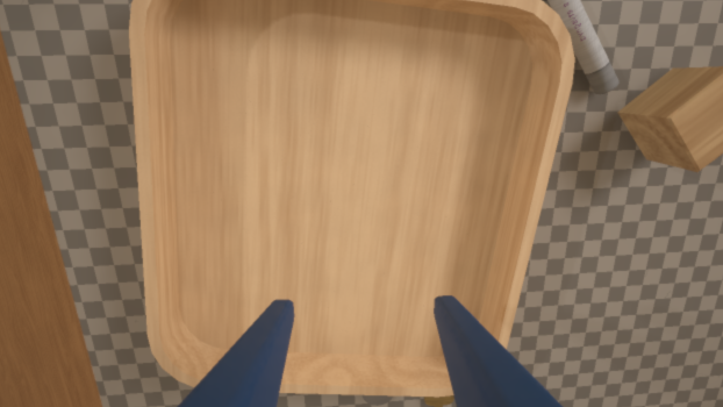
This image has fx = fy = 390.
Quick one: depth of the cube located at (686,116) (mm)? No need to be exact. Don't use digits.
one hundred ninety-six millimetres
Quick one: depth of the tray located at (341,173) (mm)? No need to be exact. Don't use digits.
two hundred twenty-eight millimetres
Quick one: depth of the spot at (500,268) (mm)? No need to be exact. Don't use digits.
two hundred forty millimetres
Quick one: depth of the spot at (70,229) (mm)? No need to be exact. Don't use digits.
two hundred twenty-nine millimetres
